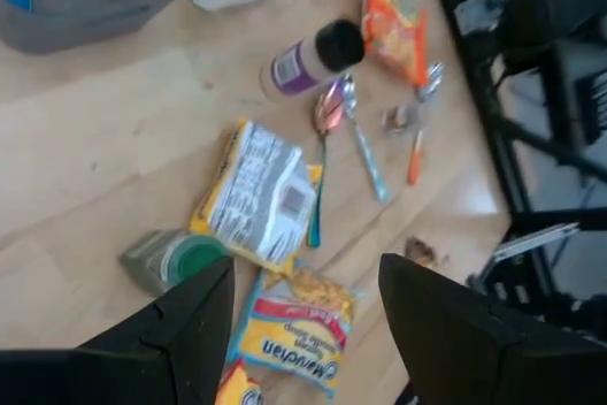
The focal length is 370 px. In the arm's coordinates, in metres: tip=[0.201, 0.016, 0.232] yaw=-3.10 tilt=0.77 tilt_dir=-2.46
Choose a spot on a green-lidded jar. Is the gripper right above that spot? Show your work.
Green-lidded jar: pixel (175, 258)
Where the gripper would land: (99, 246)
Error right in the image ≈ 0.020 m
Error up in the image ≈ -0.006 m
Image right, in the arm's axes = (cos(yaw), sin(yaw)) = (cos(-3.10), sin(-3.10)) = (-0.999, -0.042)
Image up, in the arm's axes = (-sin(yaw), cos(yaw)) = (0.042, -0.999)
Move = error right × image right + error up × image up = 0.020 × (-0.999, -0.042) + (-0.006) × (0.042, -0.999) = (-0.020, 0.005) m
Goal = tip + move = (0.201, 0.016) + (-0.020, 0.005) = (0.181, 0.021) m
Distance to move = √((-0.020)² + 0.005²) = 0.021 m
Lined up (within 0.02 m)? 0.021 ≥ 0.02, so no
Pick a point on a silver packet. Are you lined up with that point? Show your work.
Silver packet: pixel (256, 198)
Where the gripper would land: (99, 246)
Error right in the image ≈ 0.126 m
Error up in the image ≈ 0.042 m
Image right, in the arm's axes = (cos(yaw), sin(yaw)) = (cos(-3.10), sin(-3.10)) = (-0.999, -0.042)
Image up, in the arm's axes = (-sin(yaw), cos(yaw)) = (0.042, -0.999)
Move = error right × image right + error up × image up = 0.126 × (-0.999, -0.042) + 0.042 × (0.042, -0.999) = (-0.124, -0.047) m
Goal = tip + move = (0.201, 0.016) + (-0.124, -0.047) = (0.077, -0.031) m
Distance to move = √((-0.124)² + (-0.047)²) = 0.133 m
Lined up (within 0.02 m)? 0.133 ≥ 0.02, so no
